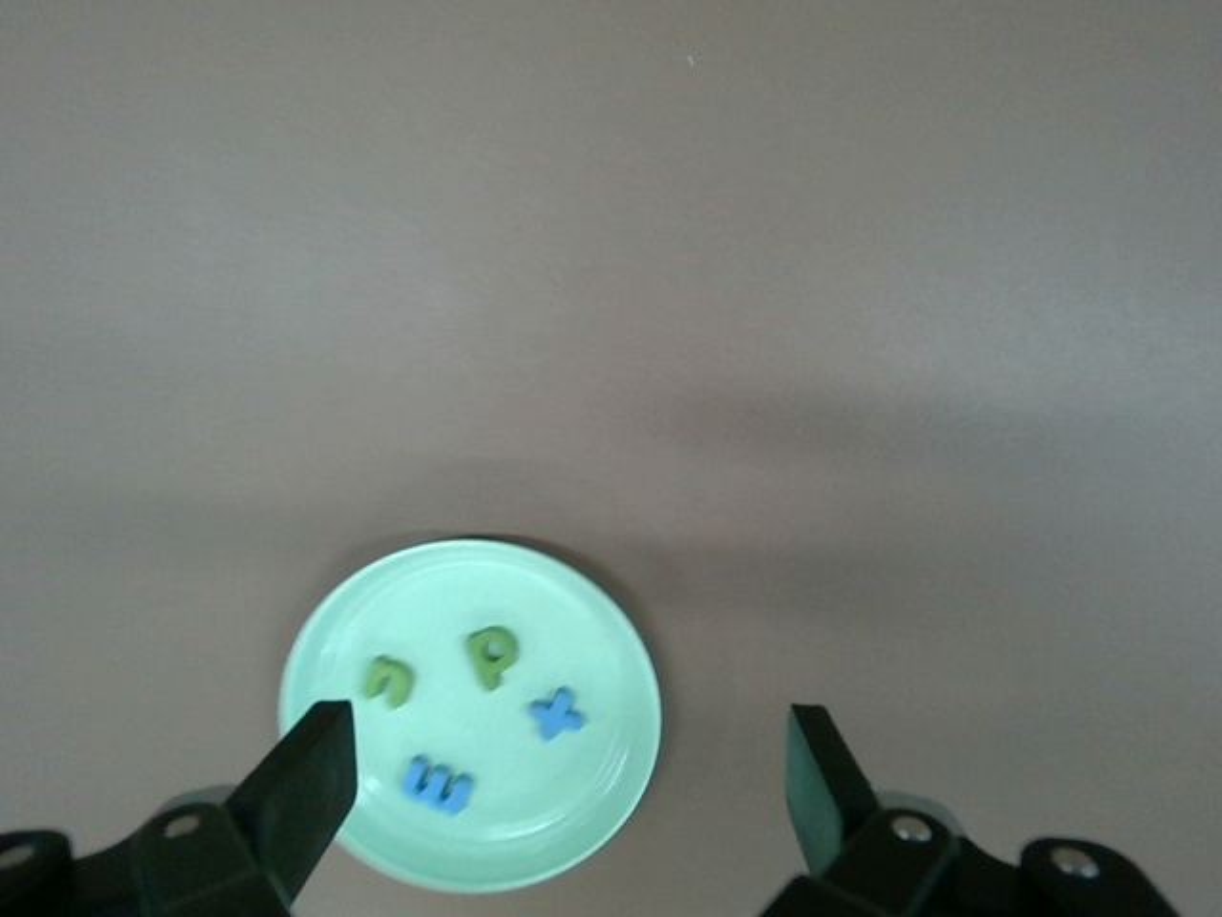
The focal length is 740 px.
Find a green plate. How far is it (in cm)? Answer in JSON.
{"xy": [499, 682], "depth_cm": 40.7}
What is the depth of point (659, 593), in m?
0.41
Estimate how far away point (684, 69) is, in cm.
36.6
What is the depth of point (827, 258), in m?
0.38
